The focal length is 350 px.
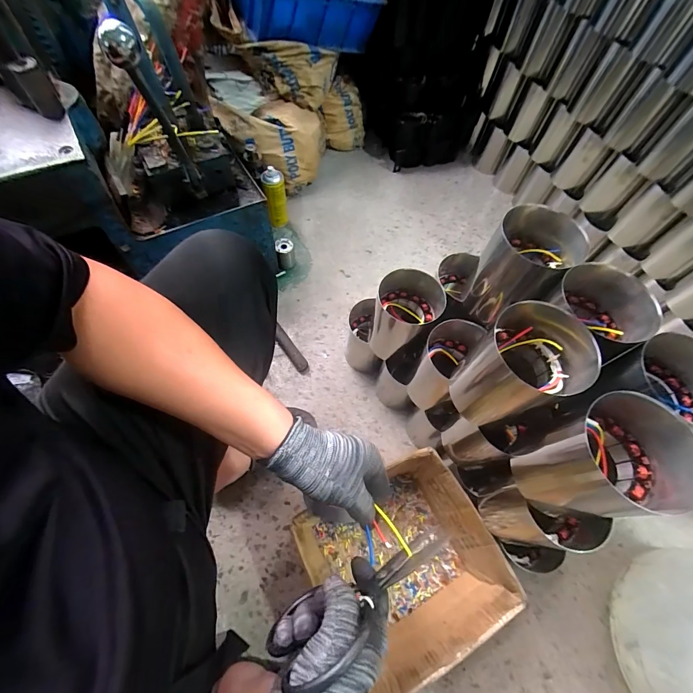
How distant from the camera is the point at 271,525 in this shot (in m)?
0.713

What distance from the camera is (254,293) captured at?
41.5 centimetres

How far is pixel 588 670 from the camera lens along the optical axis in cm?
64.8

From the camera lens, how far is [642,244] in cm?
90.9

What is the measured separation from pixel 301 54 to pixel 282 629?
4.143 ft

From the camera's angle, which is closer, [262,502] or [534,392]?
[534,392]

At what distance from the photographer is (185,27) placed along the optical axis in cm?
66.6

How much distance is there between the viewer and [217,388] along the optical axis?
0.329 m

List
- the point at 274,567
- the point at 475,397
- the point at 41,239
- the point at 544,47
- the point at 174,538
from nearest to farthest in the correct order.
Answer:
the point at 41,239 < the point at 174,538 < the point at 475,397 < the point at 274,567 < the point at 544,47

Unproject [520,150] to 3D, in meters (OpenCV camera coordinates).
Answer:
(0.576, -0.647, 1.144)

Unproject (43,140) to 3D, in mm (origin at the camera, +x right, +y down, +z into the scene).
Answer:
(-486, -330, 554)

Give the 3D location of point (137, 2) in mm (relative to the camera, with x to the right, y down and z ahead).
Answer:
(-346, -570, 574)

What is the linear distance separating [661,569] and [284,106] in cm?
142.1

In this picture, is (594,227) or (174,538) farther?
(594,227)

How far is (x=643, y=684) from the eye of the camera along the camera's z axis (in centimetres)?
58.7

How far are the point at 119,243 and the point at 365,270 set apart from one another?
626mm

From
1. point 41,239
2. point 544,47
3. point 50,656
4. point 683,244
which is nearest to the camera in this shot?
point 50,656

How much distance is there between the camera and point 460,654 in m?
0.526

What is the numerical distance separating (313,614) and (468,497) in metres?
0.412

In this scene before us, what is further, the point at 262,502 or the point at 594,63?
the point at 594,63

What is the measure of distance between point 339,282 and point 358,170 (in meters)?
0.500

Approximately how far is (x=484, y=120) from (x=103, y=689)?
1541mm

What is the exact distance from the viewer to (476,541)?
24.67 inches
